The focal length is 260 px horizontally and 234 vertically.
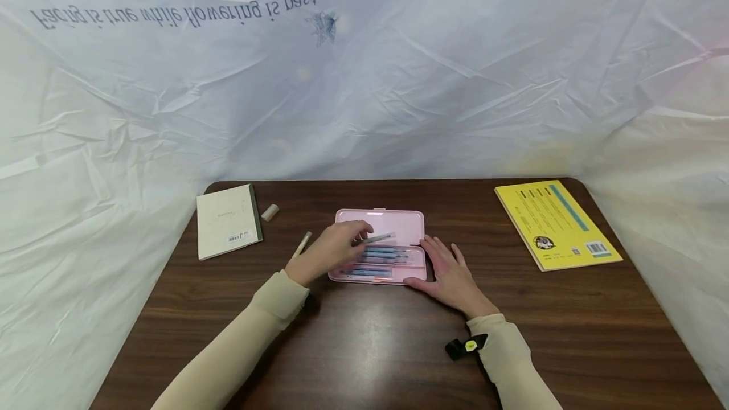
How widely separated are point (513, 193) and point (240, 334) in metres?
0.650

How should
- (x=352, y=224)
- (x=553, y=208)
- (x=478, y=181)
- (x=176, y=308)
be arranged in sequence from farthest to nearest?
(x=478, y=181) → (x=553, y=208) → (x=176, y=308) → (x=352, y=224)

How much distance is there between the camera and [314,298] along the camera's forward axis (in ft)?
1.739

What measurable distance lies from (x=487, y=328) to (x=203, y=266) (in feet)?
1.929

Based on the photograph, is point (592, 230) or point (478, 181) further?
point (478, 181)

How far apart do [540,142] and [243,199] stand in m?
0.712

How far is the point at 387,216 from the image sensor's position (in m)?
0.589

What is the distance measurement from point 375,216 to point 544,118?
38.9 cm

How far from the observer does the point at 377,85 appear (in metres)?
0.466

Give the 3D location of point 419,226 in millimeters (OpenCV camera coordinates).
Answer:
(124, 57, 583)

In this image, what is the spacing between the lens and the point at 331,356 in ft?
1.553

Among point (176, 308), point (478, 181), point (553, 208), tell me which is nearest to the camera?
point (176, 308)

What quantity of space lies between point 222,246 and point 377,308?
15.01 inches

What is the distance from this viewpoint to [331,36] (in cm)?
41.5

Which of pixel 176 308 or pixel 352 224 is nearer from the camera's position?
pixel 352 224

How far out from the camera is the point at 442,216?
0.633m

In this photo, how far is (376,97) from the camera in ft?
1.583

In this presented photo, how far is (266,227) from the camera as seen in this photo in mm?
645

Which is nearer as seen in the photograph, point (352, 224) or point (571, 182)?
point (352, 224)

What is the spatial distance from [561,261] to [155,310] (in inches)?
32.61

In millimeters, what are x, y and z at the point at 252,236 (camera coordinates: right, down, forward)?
(-263, 87, 623)

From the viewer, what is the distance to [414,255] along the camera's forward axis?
0.564 meters

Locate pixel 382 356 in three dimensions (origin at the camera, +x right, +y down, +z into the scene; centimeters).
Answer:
(3.4, 30.0, 46.3)
